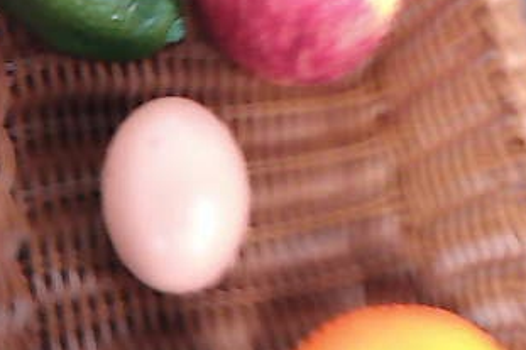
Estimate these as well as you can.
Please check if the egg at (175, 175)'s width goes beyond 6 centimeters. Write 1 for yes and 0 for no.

0

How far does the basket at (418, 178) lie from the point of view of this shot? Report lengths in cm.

Close to 26.7 centimeters.

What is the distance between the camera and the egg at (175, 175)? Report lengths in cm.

22.0 centimeters or so.

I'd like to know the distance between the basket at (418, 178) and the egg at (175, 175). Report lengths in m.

Roughly 0.090 meters in a straight line.

